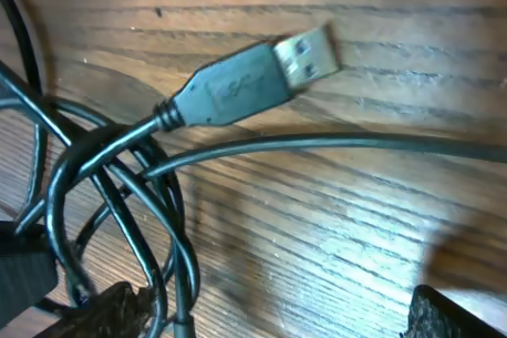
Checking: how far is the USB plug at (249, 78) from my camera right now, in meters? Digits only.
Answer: 0.093
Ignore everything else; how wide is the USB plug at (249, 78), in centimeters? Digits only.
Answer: 1.6
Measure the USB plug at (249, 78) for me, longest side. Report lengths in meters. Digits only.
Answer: 0.049
